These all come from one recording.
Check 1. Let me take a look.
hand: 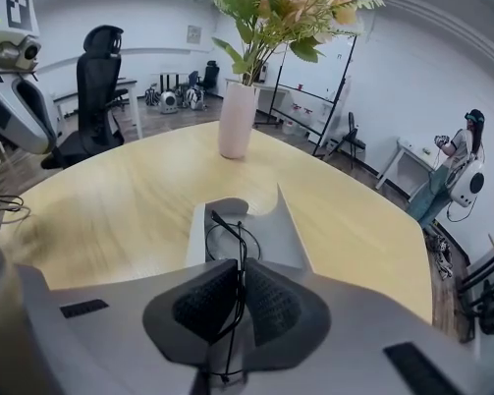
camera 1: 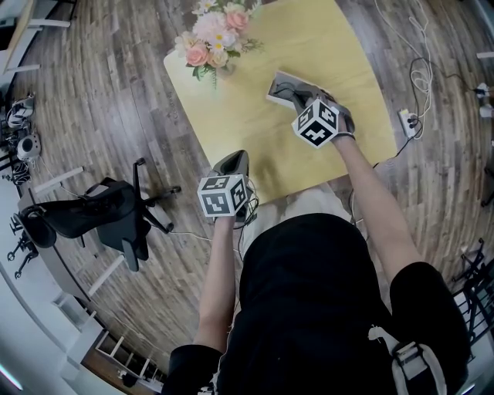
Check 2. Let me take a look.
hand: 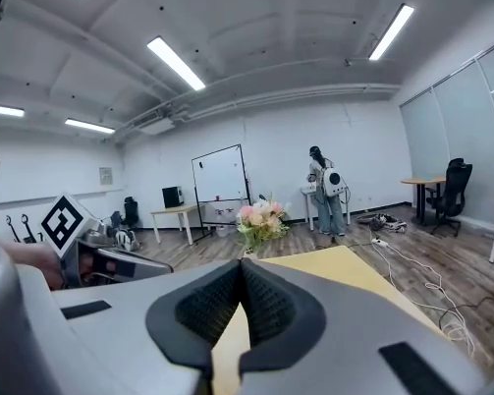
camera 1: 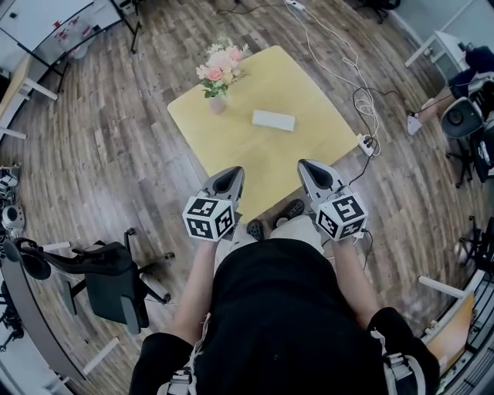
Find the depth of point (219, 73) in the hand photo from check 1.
3588 millimeters
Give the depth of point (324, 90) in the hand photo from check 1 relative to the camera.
1538 millimeters
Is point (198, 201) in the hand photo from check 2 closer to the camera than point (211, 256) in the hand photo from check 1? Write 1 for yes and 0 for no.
0
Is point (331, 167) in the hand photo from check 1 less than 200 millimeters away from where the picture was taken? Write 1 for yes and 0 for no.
0
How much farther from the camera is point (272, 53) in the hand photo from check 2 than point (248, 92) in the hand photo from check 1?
1908 millimeters
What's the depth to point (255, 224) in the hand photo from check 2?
440 millimeters
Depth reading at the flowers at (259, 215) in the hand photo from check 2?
444 millimeters
